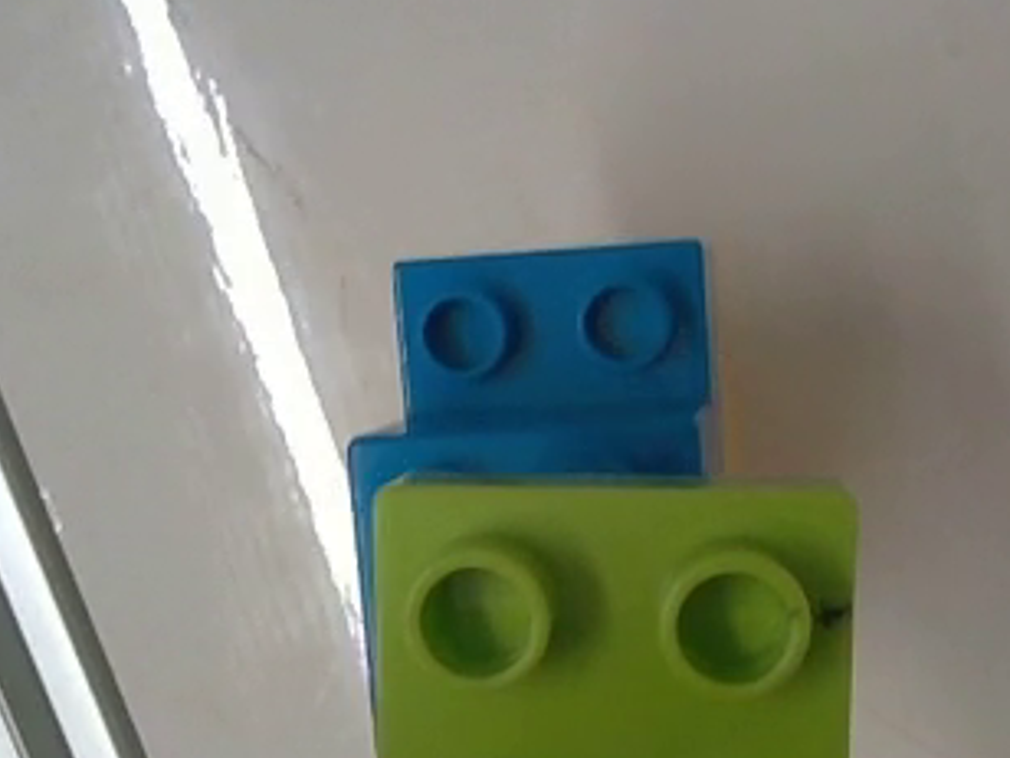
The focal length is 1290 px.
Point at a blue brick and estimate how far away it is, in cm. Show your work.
Pixel: (559, 333)
Opposite edges: (400, 346), (707, 323)
Size in pixels = √((707 − 400)² + (346 − 323)²) = 308 px
Actual size ≈ 3.1 cm
Depth = focal length × actual size / size in pixels = 1290 × 3.1 / 308 = 13.0 cm
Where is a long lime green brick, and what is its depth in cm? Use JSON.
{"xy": [611, 726], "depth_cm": 8.4}
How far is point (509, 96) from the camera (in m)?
0.201
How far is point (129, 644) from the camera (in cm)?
22.5
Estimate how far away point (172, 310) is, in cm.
21.4
